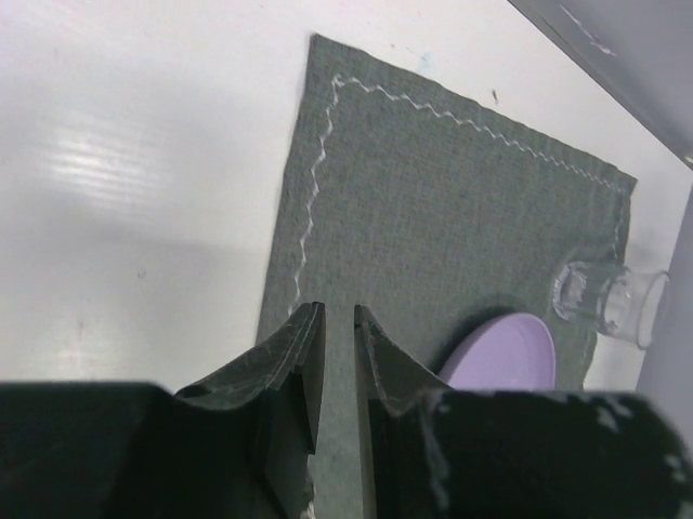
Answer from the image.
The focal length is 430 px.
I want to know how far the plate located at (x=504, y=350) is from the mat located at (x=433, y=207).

0.182 m

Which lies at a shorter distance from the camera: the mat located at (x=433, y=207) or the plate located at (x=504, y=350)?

The mat

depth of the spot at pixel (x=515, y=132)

0.373 m

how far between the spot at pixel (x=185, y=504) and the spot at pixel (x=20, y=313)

0.192 m

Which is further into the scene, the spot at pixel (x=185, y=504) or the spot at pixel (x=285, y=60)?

The spot at pixel (x=285, y=60)

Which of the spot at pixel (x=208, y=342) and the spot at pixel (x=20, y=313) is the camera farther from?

The spot at pixel (x=208, y=342)

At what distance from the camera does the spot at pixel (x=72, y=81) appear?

0.178 m

